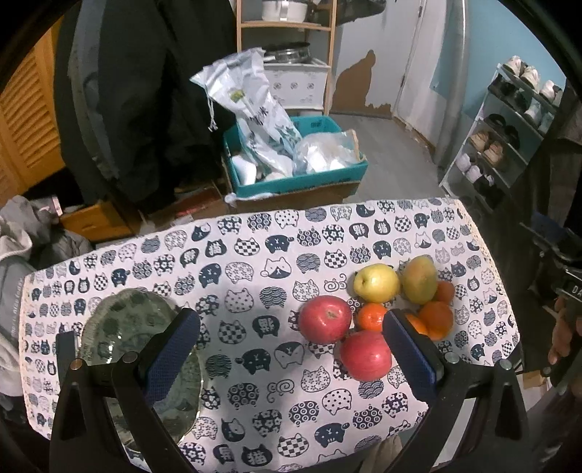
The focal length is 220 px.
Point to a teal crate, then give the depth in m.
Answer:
(295, 171), 0.541 m

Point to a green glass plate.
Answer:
(124, 328)

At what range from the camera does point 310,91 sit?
60.0cm

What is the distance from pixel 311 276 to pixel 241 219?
15.1 cm

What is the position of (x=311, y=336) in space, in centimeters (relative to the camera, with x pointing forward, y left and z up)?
(26.7, -2.8, -11.5)

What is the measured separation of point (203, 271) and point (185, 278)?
1.43 inches

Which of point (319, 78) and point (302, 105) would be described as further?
point (302, 105)

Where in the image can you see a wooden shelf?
(285, 25)

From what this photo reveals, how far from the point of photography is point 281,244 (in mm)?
373

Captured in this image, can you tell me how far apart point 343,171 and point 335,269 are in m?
0.286

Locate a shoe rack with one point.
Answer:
(509, 135)

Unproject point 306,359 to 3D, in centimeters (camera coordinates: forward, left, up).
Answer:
(28.2, -2.3, -15.9)

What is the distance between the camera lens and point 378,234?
0.403 m

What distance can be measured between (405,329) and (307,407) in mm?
238

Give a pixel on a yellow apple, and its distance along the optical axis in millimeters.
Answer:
(377, 283), 297 millimeters

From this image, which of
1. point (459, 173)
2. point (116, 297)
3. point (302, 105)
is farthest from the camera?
point (459, 173)

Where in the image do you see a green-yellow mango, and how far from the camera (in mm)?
(419,279), 311 mm

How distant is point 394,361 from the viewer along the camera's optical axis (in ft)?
0.931

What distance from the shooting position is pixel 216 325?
27.9cm

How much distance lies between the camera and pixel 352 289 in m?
0.353

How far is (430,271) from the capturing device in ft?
1.024

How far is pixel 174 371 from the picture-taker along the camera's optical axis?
0.249ft

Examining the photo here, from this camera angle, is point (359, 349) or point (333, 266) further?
point (333, 266)
